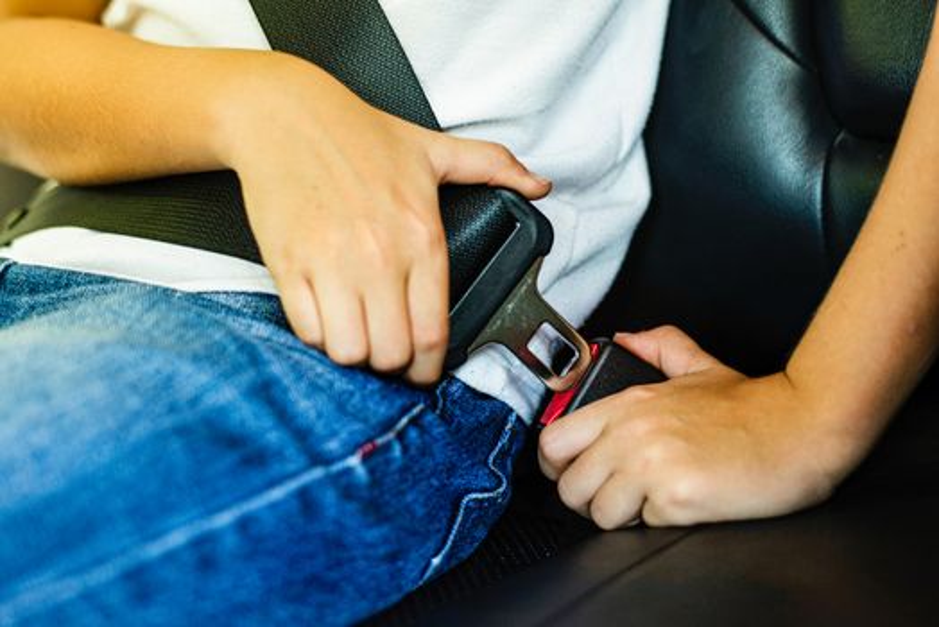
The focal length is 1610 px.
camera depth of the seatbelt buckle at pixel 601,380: 19.3 inches
